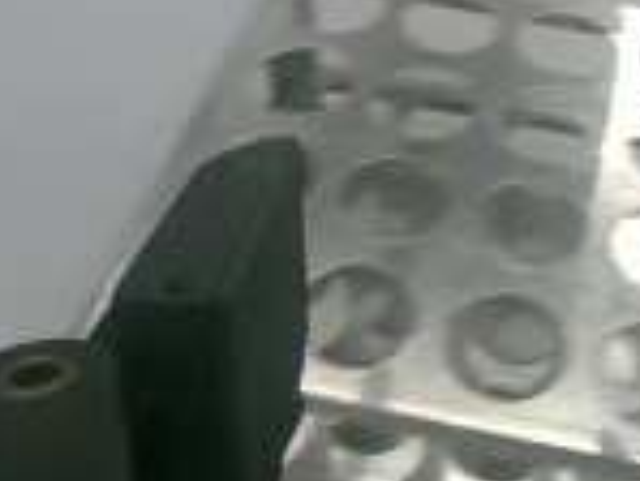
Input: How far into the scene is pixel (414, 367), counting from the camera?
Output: 0.138 metres
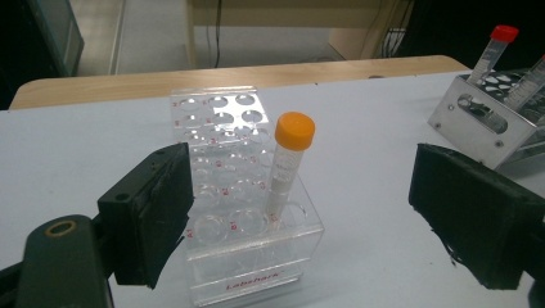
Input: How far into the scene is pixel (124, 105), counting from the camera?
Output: 0.333 metres
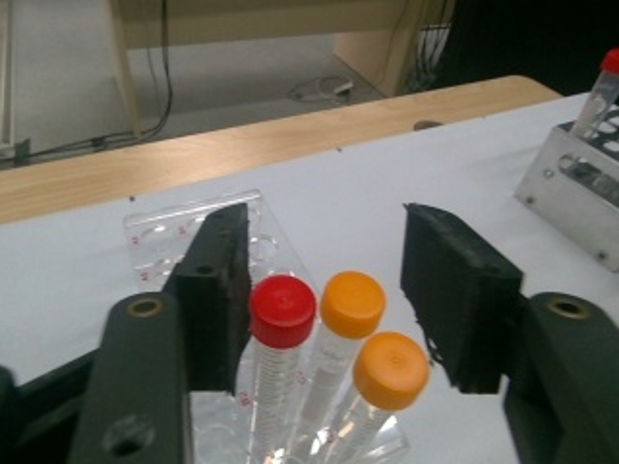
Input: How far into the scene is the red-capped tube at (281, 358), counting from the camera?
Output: 0.132 metres
